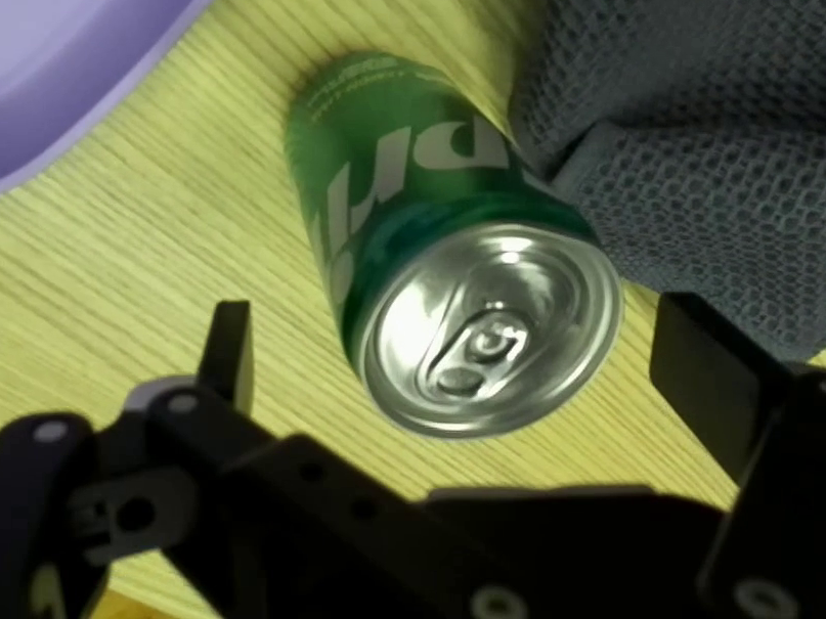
the upright green Sprite can at (366, 148) z distance from camera ... 18.0 centimetres
the table at (61, 312) compared to the lid at (490, 344), nearer ... The lid
required jaw opening for the upright green Sprite can at (366, 148) ... 5.1 centimetres
